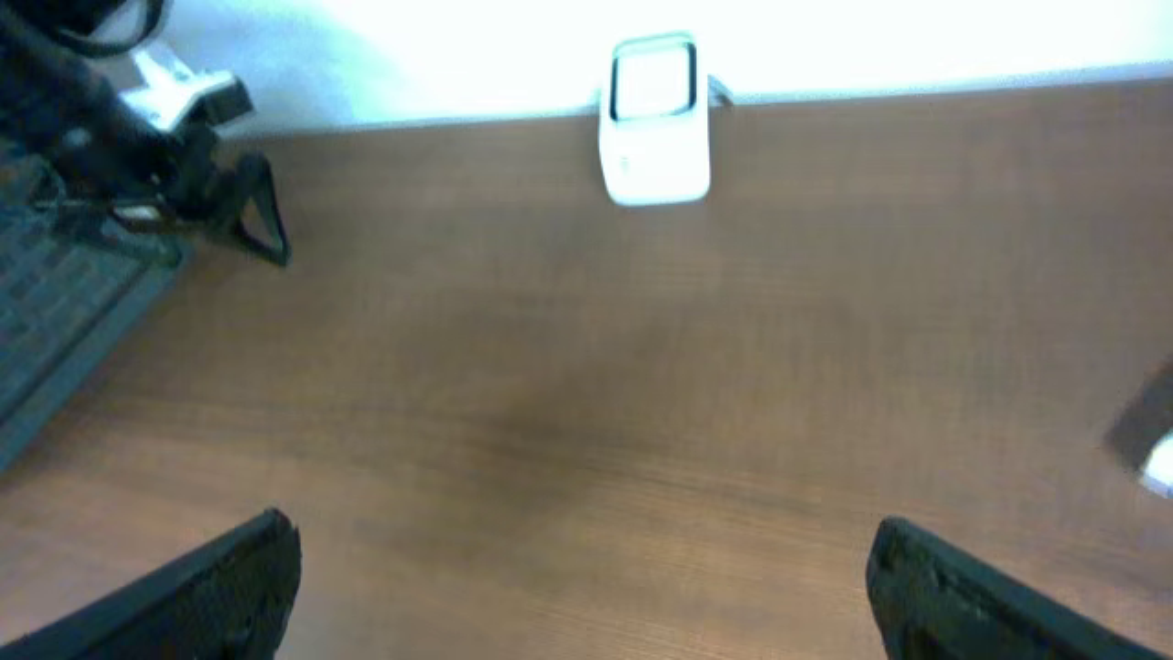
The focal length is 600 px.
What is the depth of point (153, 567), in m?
0.421
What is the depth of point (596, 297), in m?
0.474
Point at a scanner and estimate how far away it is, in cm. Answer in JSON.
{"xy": [655, 120], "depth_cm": 49.0}
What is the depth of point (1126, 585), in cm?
28.2
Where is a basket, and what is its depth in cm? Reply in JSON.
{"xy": [44, 340], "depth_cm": 53.5}
